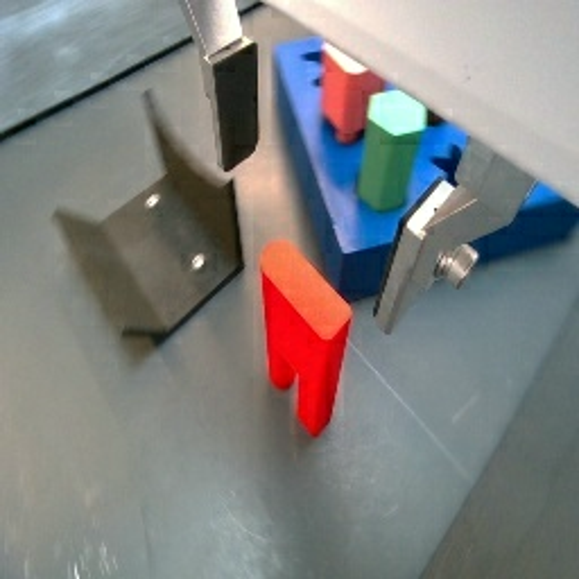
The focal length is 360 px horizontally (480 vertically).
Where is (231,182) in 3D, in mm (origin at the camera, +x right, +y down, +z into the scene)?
(-36, -58, 249)

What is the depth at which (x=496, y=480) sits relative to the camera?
0.706ft

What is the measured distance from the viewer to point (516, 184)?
83 millimetres

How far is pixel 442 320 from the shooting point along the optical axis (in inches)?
11.22

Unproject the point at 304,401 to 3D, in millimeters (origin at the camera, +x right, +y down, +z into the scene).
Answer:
(13, 52, 222)

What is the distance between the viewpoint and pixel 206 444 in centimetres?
24.3

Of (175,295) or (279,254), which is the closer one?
(279,254)

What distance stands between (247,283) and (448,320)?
0.546 feet

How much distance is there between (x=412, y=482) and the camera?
0.230m

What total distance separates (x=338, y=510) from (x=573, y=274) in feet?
0.845

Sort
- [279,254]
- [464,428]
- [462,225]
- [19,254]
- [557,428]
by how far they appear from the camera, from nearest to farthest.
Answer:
[462,225], [279,254], [557,428], [464,428], [19,254]

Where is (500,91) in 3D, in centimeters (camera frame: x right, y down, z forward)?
(3.8, -2.6, 6.0)

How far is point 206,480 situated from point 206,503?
1.1cm

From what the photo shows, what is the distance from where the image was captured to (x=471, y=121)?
6.6 centimetres

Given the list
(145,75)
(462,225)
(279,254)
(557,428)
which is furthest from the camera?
(145,75)

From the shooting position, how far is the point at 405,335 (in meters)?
0.278

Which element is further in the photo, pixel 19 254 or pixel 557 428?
pixel 19 254

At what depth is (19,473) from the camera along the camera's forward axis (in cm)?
23.5

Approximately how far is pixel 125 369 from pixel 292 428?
0.131 metres

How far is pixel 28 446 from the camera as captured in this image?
243mm

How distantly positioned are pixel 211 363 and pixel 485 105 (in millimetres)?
235

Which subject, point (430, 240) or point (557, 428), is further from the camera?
point (557, 428)

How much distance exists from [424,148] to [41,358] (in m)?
0.336
